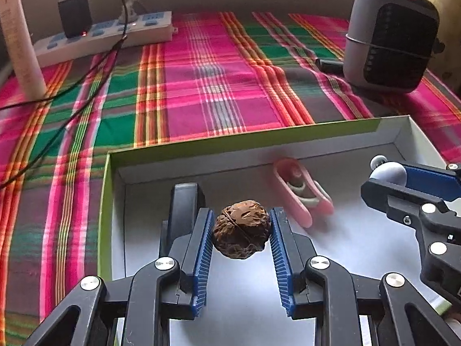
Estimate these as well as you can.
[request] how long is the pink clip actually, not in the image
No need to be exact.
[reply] 4cm.
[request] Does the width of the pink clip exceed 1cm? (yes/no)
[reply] Yes.
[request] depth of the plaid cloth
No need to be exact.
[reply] 27cm.
